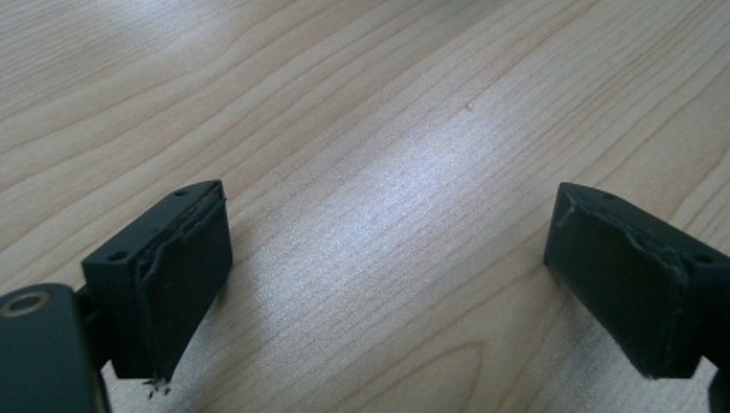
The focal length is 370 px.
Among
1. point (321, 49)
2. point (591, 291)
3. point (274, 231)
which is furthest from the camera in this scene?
point (321, 49)

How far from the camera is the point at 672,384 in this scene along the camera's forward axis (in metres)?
0.087

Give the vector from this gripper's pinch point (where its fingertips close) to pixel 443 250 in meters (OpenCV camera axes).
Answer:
(0.011, 0.005, -0.011)

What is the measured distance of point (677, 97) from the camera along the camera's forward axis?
0.123 meters

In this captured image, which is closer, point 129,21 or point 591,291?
point 591,291

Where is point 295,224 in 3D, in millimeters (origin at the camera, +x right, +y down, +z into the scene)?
(-19, 5, 104)

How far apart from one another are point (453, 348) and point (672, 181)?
83 mm

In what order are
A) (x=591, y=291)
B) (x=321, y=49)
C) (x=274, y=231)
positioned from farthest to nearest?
(x=321, y=49)
(x=274, y=231)
(x=591, y=291)

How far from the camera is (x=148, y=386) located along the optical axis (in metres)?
0.084

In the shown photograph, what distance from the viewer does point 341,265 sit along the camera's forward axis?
0.325ft

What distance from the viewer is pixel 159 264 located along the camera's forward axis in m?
0.062

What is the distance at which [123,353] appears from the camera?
0.061m

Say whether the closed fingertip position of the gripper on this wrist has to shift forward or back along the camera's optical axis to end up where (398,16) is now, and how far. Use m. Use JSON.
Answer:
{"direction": "forward", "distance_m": 0.025}

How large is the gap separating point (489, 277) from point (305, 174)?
59 mm

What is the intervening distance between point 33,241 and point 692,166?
0.627 ft

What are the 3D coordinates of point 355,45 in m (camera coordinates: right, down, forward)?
(-0.003, -0.056, 0.131)

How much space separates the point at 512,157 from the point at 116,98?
0.127 m

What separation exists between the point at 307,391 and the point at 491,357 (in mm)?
45

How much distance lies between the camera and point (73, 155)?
0.367 feet

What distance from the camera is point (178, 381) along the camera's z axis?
0.087 meters

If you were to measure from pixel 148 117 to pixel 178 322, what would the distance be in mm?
78

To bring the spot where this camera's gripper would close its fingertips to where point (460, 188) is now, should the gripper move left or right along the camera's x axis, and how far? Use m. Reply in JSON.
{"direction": "right", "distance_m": 0.018}

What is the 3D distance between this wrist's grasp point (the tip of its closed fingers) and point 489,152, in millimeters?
36

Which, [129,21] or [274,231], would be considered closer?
[274,231]

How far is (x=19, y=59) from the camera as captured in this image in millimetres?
127

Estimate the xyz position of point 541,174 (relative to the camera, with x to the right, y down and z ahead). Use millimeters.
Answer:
(53, -9, 110)

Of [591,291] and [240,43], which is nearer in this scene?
[591,291]
